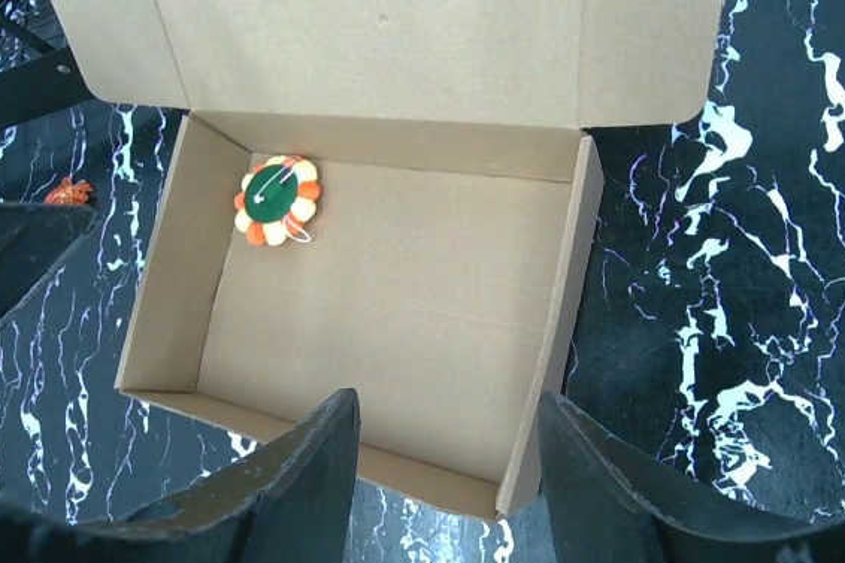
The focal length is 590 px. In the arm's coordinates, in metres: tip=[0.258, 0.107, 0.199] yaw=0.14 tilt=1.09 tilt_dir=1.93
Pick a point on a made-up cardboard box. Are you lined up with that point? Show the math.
Made-up cardboard box: at (439, 87)
Spot straight below the gripper: (580, 419)
Gap right in the image ≈ -0.047 m
Gap up in the image ≈ 0.162 m
Image right, in the arm's axes = (cos(yaw), sin(yaw)) = (cos(0.14), sin(0.14)) = (0.990, 0.140)
Image up, in the arm's axes = (-sin(yaw), cos(yaw)) = (-0.140, 0.990)
Move = gap right * image right + gap up * image up = -0.047 * (0.990, 0.140) + 0.162 * (-0.140, 0.990) = (-0.069, 0.154) m
New position = tip + move = (0.258, 0.107) + (-0.069, 0.154) = (0.189, 0.261) m
Distance to move = sqrt((-0.069)^2 + 0.154^2) = 0.169 m
Lined up (within 0.02 m)? 0.169 >= 0.02, so no
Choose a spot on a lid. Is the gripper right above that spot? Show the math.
Lid: at (512, 45)
Spot straight below the gripper: (580, 419)
Gap right in the image ≈ -0.006 m
Gap up in the image ≈ 0.165 m
Image right, in the arm's axes = (cos(yaw), sin(yaw)) = (cos(0.14), sin(0.14)) = (0.990, 0.140)
Image up, in the arm's axes = (-sin(yaw), cos(yaw)) = (-0.140, 0.990)
Move = gap right * image right + gap up * image up = -0.006 * (0.990, 0.140) + 0.165 * (-0.140, 0.990) = (-0.029, 0.163) m
New position = tip + move = (0.258, 0.107) + (-0.029, 0.163) = (0.229, 0.270) m
Distance to move = sqrt((-0.029)^2 + 0.163^2) = 0.166 m
Lined up (within 0.02 m)? 0.166 >= 0.02, so no
